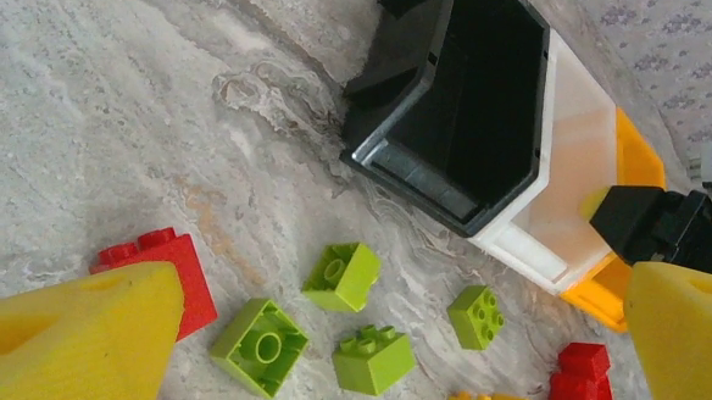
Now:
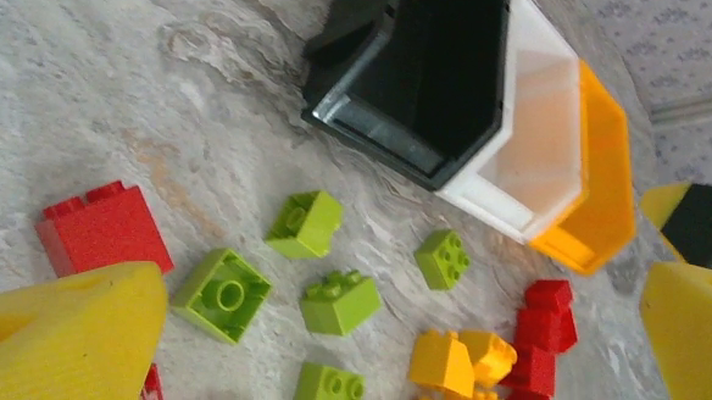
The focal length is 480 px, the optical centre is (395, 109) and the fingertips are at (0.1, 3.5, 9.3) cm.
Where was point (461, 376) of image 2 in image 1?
out of view
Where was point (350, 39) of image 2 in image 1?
[391, 84]
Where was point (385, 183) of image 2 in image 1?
[421, 235]
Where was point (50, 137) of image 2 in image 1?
[109, 181]
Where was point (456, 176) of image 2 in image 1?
[490, 223]
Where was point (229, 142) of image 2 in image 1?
[273, 190]
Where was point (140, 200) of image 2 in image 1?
[190, 248]
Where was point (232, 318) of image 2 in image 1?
[268, 371]
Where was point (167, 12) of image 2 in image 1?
[222, 63]
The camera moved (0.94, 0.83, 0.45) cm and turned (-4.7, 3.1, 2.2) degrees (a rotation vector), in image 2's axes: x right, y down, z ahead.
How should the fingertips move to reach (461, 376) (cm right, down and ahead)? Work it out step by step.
Match in image 1: out of view, so can't triangulate
Depth by eye ~ 31.0 cm
Right of the camera ~ 4.3 cm
Down from the camera ~ 17.4 cm
From the fingertips = (right, down, depth) - fingertips = (4.3, 17.4, 31.0) - (0.1, 3.5, 9.3) = (4.2, 13.9, 21.7) cm
Is that point where the fingertips would close? no
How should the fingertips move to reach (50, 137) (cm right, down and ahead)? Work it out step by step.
Match in image 1: (109, 181)
Lens distortion: small
With the camera's turn undone = (109, 181) rotated by (4.7, -3.1, -2.2) degrees = (78, 155)
Shift in x = 78 - 50 = 28 px
Pixels from centre = 78 - 395 = -317 px
Depth = (focal length * move right - pixels from centre * move ahead) / shift = (480 * 0.94 - (-317) * 0.45) / 28 = (451.2 - (-142.65)) / 28 = 593.85 / 28 = 21.2 cm
Right of the camera ~ -15.5 cm
Down from the camera ~ 1.2 cm
From the fingertips = (right, down, depth) - fingertips = (-15.5, 1.2, 21.2) - (0.1, 3.5, 9.3) = (-15.6, -2.3, 11.9) cm
Is that point where the fingertips would close? no
